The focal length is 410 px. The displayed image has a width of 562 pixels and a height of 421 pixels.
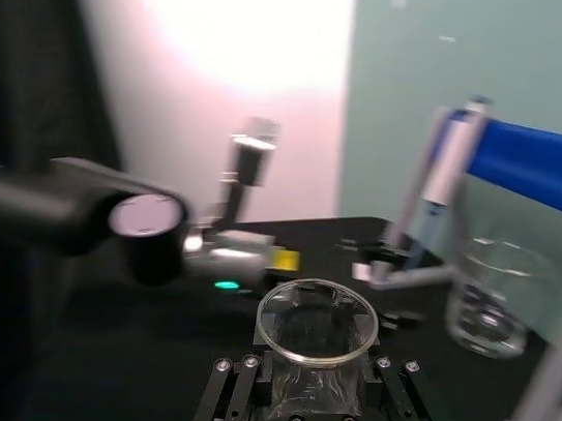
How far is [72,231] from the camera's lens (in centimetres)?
39.4

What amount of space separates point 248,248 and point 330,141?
2.560 feet

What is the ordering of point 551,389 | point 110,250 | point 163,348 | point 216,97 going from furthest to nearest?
point 216,97
point 110,250
point 163,348
point 551,389

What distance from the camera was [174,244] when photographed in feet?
1.27

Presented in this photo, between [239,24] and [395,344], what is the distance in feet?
2.62

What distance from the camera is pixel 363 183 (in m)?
1.01

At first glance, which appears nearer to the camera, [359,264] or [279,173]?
[359,264]

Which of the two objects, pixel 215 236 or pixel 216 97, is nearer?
pixel 215 236

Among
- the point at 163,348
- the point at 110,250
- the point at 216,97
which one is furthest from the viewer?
the point at 216,97

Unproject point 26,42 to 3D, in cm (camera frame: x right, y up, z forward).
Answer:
(-41.4, 27.3, 66.7)

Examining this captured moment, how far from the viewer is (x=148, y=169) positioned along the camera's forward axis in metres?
1.06

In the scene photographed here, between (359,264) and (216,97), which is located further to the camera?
(216,97)

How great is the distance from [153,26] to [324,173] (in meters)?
0.57

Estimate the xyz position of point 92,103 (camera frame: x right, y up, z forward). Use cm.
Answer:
(-34.5, 19.6, 75.2)

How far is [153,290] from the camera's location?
58.2cm

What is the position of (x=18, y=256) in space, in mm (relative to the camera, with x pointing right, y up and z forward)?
(-475, -82, 751)

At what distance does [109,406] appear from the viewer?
1.284ft

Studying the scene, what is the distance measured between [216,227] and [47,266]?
54.6 centimetres

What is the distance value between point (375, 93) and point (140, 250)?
0.71 meters

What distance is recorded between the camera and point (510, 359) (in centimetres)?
47.3

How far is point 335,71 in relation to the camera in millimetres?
1040

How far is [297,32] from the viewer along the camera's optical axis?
985 millimetres

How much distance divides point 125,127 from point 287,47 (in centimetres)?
44.4
